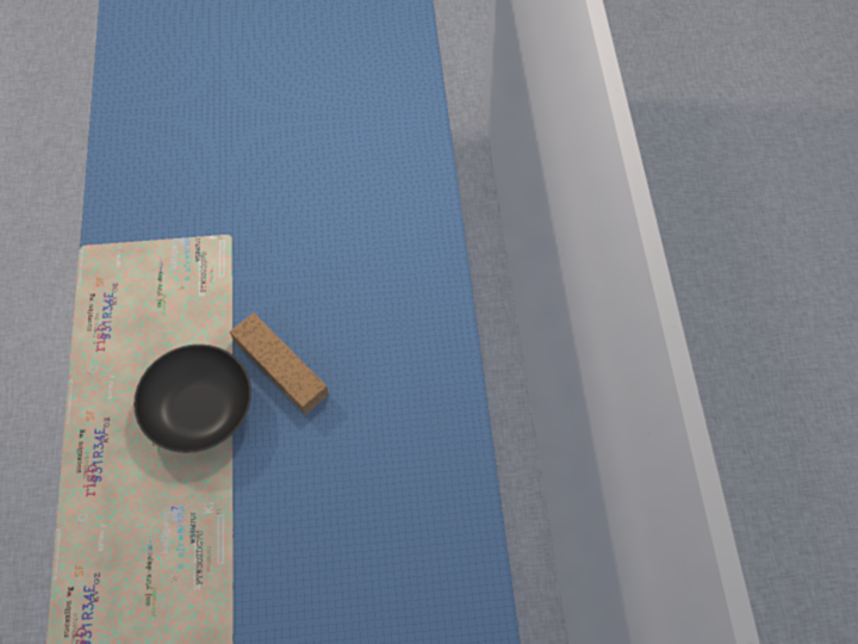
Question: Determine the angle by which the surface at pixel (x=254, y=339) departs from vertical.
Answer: 90 degrees

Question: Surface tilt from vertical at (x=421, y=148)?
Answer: 90 degrees

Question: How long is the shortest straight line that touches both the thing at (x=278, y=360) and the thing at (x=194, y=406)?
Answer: 1.9 centimetres

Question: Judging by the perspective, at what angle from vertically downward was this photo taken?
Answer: 27 degrees

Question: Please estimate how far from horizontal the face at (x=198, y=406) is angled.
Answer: 0 degrees

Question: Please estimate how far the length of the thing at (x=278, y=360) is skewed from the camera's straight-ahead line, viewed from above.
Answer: 45 degrees

